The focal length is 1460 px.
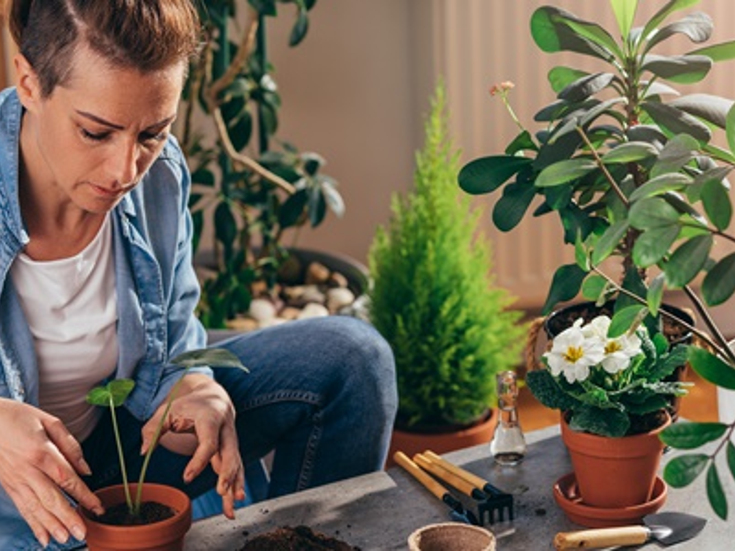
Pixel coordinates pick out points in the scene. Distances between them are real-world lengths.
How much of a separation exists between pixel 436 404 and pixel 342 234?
693 millimetres

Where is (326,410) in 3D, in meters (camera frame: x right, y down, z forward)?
(-0.06, 0.19, 2.00)

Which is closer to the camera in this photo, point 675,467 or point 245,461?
point 675,467

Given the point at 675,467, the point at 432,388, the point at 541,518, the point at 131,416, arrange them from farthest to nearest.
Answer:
the point at 432,388 > the point at 131,416 > the point at 541,518 > the point at 675,467

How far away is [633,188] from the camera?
157cm

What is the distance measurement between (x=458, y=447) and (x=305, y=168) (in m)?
0.61

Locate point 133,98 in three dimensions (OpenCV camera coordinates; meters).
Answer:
(-0.25, -0.19, 1.56)

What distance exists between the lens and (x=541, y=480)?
169 cm

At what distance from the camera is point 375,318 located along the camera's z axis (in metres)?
2.68

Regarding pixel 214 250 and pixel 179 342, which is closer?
pixel 179 342

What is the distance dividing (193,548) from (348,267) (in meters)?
1.41

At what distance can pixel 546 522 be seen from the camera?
62.6 inches

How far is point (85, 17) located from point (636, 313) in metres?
0.67

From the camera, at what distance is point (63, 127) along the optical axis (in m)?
1.60

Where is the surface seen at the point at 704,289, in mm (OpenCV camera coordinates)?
(300, 12, 1302)

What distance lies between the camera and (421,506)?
1635 millimetres

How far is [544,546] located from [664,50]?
1674 mm

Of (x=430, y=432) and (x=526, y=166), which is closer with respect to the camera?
(x=526, y=166)

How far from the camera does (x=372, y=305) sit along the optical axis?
270cm

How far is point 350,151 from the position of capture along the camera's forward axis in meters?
3.16

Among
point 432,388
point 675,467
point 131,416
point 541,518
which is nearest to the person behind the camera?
point 675,467

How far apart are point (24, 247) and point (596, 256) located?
2.47 ft

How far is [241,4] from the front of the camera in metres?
3.00
